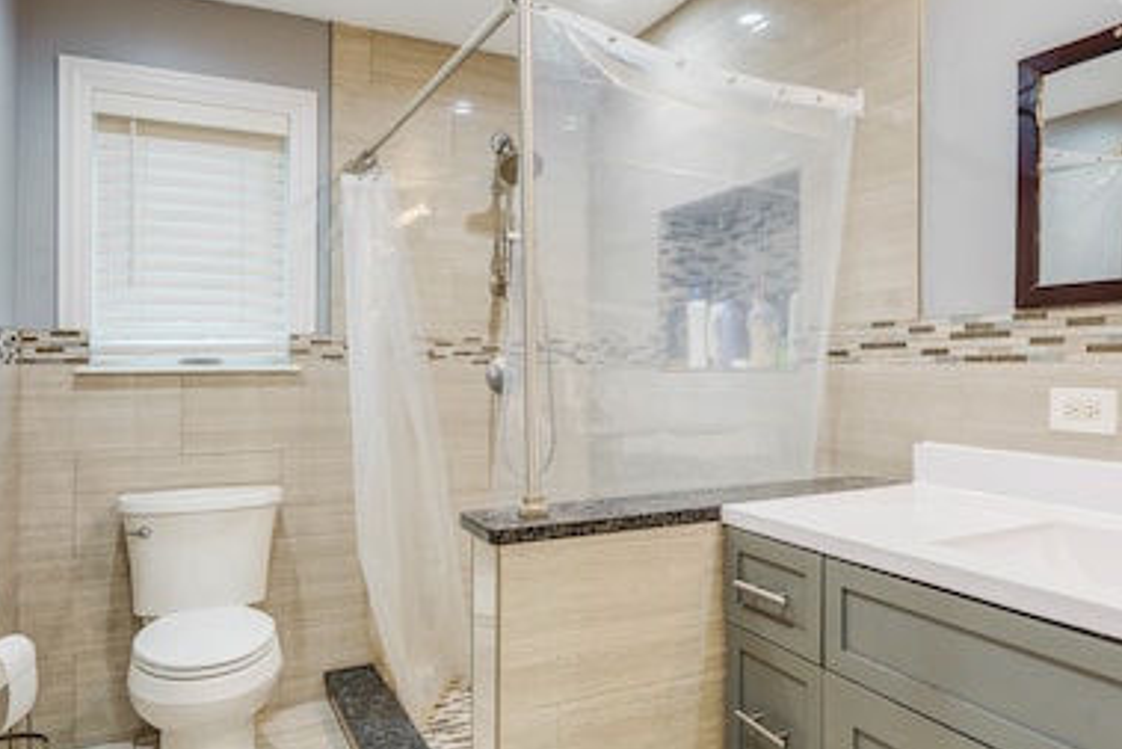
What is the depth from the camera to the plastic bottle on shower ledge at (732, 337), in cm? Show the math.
Edge pixels: (728, 298), (730, 368)
Physical size parallel to the image plane ≈ 17.6 cm
Apparent size = √((730 − 728)² + (368 − 298)²) = 70 px
Focal length ≈ 790 px
Distance from the camera = focal length × physical size ÷ apparent size = 790 × 17.6 ÷ 70 = 198.6 cm
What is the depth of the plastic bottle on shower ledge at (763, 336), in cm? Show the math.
Edge pixels: (764, 296), (767, 368)
Physical size parallel to the image plane ≈ 18.3 cm
Apparent size = √((767 − 764)² + (368 − 296)²) = 72 px
Distance from the camera = focal length × physical size ÷ apparent size = 790 × 18.3 ÷ 72 = 200.8 cm
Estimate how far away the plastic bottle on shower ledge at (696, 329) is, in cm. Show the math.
Edge pixels: (697, 297), (697, 369)
Physical size parallel to the image plane ≈ 17.7 cm
Apparent size = 369 − 297 = 72 px
Distance from the camera = focal length × physical size ÷ apparent size = 790 × 17.7 ÷ 72 = 194.2 cm
